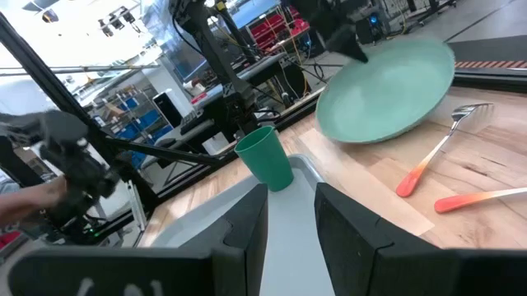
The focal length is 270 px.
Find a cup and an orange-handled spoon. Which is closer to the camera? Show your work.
Cup: at (258, 149), depth ≈ 45.1 cm
Orange-handled spoon: at (456, 201), depth ≈ 27.4 cm
Comparison: 27.4 < 45.1
Closer to the camera: orange-handled spoon
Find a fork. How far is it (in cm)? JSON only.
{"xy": [464, 111], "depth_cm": 40.0}
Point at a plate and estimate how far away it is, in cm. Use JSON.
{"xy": [381, 94], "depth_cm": 52.8}
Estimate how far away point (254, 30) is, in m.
4.688
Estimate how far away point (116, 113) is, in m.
4.920
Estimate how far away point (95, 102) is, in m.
4.771
